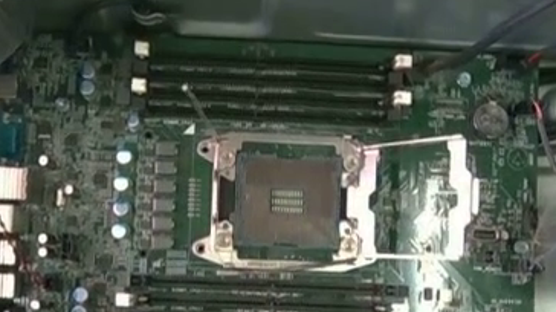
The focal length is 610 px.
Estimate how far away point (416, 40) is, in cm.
33.5
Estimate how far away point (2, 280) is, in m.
0.32
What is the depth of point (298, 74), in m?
0.34
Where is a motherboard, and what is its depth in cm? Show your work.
Position in the image: (254, 219)
Endpoints: (25, 295), (532, 295)
Size in the image = 532 - 25 = 507 px
True size ≈ 28.6 cm
Distance from the camera = focal length × true size / size in the image = 610 × 28.6 / 507 = 34.4 cm
